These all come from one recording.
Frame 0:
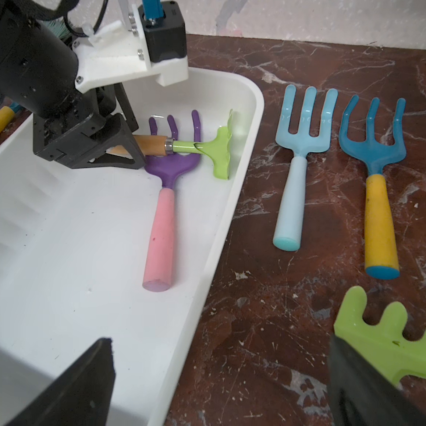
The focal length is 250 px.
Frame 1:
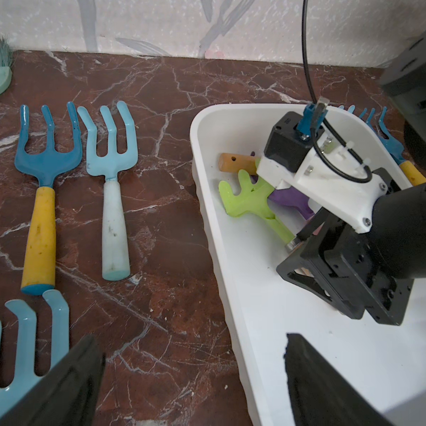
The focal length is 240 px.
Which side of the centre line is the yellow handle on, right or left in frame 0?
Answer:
right
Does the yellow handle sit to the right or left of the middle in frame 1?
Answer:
left
